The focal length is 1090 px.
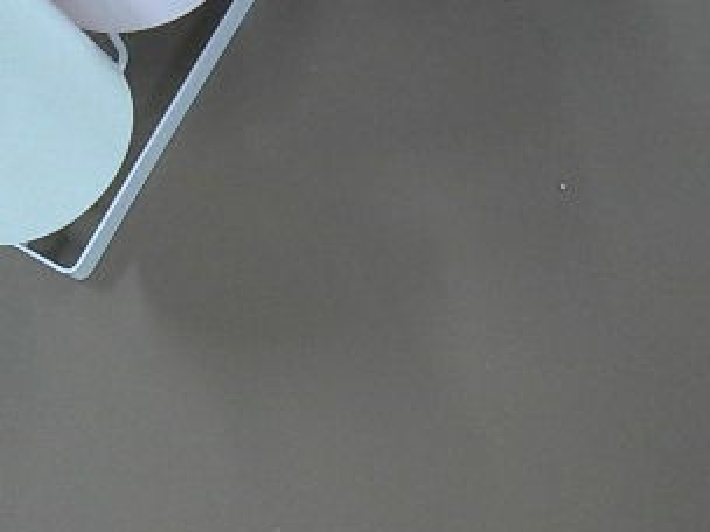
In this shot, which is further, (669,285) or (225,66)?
(225,66)

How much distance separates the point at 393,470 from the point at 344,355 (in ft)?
0.155

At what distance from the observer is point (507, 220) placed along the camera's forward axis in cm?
41.6

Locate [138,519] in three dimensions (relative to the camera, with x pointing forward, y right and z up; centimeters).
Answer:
(40.8, -8.2, -9.6)

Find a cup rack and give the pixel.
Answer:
(188, 101)

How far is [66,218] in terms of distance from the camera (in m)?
0.339

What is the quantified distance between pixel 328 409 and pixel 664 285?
0.134 metres

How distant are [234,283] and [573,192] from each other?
0.440 ft

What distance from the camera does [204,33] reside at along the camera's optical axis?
0.441m

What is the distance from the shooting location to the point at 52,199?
0.331 meters

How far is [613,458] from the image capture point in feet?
1.297

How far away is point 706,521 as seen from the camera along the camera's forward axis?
388 millimetres

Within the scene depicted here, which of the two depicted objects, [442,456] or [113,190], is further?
[113,190]

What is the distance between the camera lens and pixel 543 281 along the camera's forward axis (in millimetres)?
410

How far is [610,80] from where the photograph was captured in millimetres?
422

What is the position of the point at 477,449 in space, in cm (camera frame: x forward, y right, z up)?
(40.1, 4.6, -6.8)

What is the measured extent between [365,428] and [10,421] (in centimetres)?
13.8
